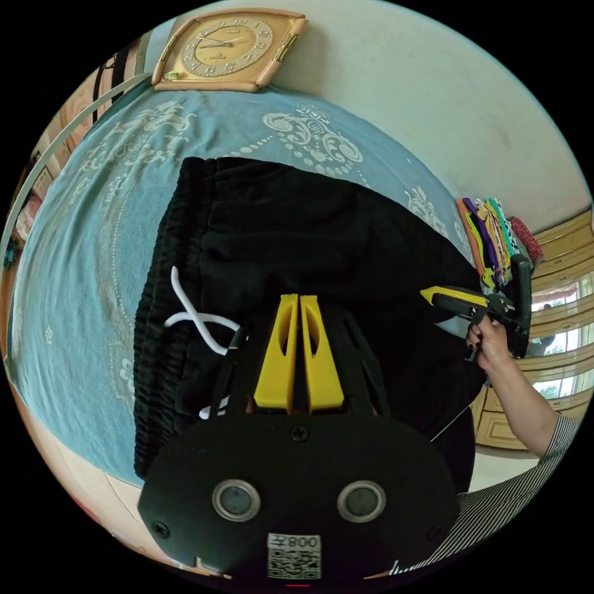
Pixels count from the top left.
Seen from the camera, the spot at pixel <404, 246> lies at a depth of 28.2 centimetres.
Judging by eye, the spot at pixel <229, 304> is 14.3 centimetres from the camera.
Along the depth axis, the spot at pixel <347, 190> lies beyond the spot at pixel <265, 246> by 8.2 centimetres.
